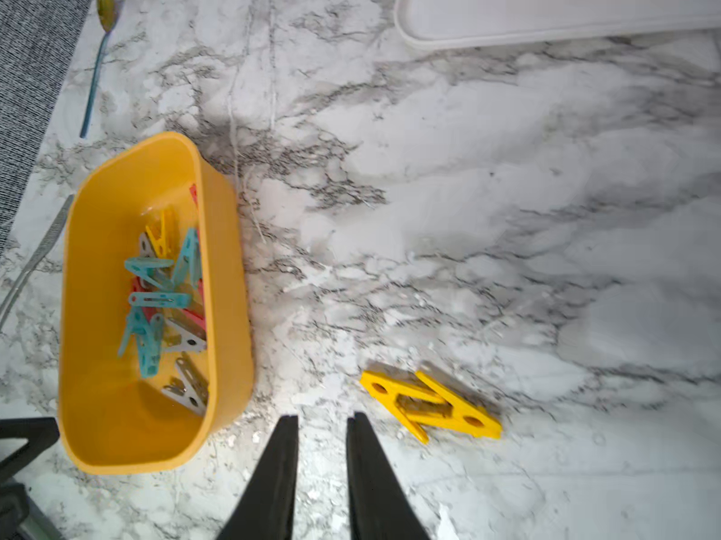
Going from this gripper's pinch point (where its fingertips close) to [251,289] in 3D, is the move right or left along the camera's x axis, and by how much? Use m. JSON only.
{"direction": "left", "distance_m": 0.089}

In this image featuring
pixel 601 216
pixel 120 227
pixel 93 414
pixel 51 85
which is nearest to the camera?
pixel 601 216

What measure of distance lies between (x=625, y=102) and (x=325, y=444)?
0.977ft

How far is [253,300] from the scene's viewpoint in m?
0.264

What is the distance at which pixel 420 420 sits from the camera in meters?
0.206

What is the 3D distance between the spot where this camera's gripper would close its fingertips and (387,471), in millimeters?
30

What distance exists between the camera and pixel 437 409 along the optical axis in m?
0.215

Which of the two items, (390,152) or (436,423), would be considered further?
(390,152)

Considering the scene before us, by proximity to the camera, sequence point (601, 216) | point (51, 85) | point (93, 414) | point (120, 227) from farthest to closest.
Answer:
1. point (51, 85)
2. point (120, 227)
3. point (93, 414)
4. point (601, 216)

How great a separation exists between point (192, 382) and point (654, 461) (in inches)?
12.29

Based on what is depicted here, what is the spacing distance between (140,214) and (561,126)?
1.274 ft

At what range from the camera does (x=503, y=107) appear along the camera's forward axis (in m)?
0.235

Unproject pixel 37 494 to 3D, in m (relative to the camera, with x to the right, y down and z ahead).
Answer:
(-0.359, 0.234, 0.296)

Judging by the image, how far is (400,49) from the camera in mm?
264

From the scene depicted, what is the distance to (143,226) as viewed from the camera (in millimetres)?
306

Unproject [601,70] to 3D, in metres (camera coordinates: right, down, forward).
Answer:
(0.159, -0.125, 0.222)

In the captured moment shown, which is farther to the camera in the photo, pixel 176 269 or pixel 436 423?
pixel 176 269

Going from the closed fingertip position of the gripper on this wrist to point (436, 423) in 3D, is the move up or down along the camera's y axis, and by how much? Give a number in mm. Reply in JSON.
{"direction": "down", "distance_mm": 43}

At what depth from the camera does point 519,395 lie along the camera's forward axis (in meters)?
0.205

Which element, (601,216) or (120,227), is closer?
(601,216)

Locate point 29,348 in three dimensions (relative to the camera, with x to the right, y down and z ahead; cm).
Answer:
(-42.4, 9.5, 33.6)

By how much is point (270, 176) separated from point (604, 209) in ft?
0.829

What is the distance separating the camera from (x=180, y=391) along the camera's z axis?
0.855 ft

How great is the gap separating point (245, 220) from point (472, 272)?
0.664 ft

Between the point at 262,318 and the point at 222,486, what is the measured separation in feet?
0.438

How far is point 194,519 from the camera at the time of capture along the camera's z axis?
0.246 m

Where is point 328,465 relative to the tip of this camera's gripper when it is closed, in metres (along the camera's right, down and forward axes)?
(-0.013, 0.087, 0.131)
